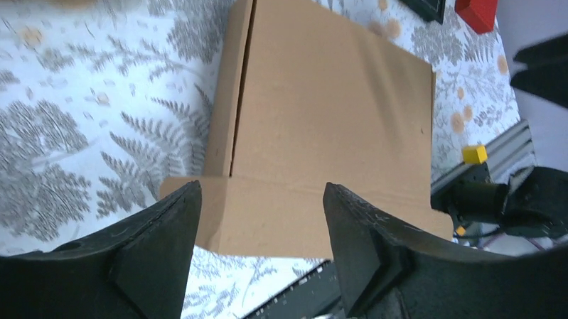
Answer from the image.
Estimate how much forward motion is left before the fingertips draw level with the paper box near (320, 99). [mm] That'd be 141 mm.
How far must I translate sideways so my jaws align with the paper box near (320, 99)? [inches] Estimate: 2.0 in to the right.
